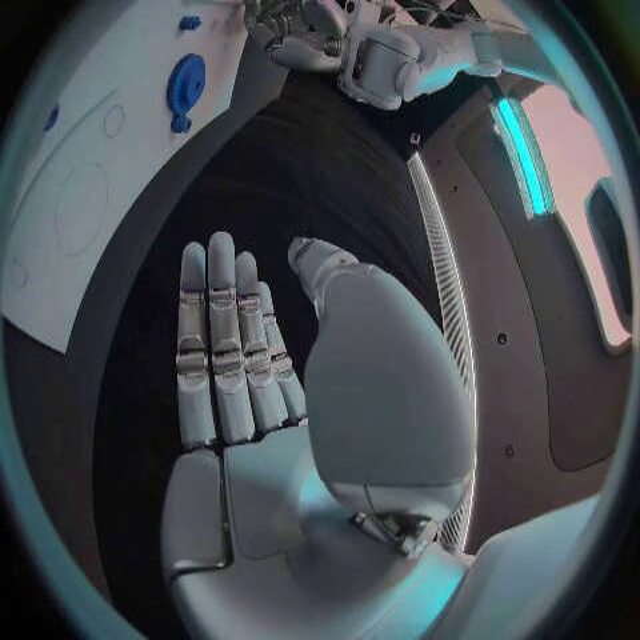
The distance from the camera to the surface at <454, 244> comes out to 1.23 m.
The surface at <450, 248> lies at roughly 1.25 m from the camera.
Of the surface at <190, 176> and the surface at <454, 196>, the one sitting further away is the surface at <454, 196>.
The z-distance from the camera to the surface at <456, 226> is 1.22 m.
In camera coordinates, the surface at <443, 212> has a depth of 1.38 m.
The surface at <454, 196> and the surface at <450, 248> are 0.52 m apart.
From where the picture was taken, the surface at <462, 183> is about 1.21 m away.
